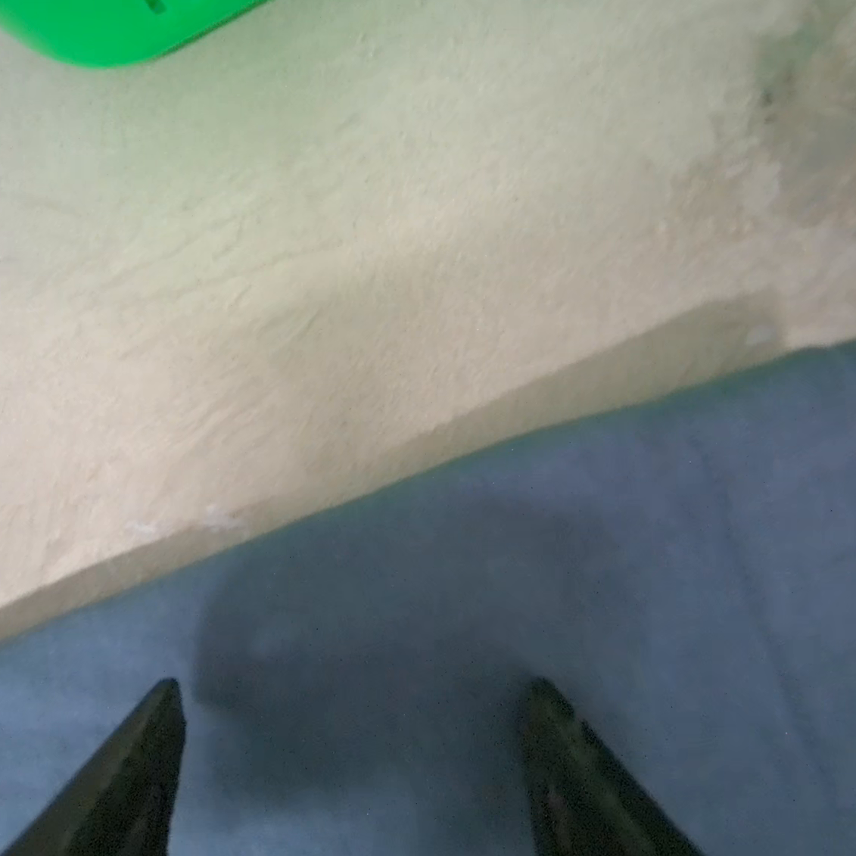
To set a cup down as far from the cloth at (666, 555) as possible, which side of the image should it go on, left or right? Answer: Left.
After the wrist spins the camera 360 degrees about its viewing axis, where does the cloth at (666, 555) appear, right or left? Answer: Right.
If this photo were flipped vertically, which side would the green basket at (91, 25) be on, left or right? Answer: Left.
